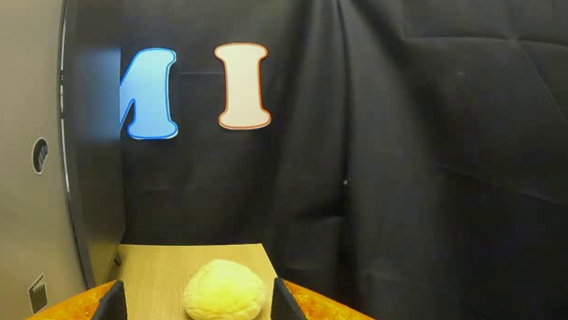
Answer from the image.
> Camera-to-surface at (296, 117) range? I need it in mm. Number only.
887
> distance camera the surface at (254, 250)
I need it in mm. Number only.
793
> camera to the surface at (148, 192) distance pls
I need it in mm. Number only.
774
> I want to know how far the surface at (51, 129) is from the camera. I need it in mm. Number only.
264
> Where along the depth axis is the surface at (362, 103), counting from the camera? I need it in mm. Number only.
854
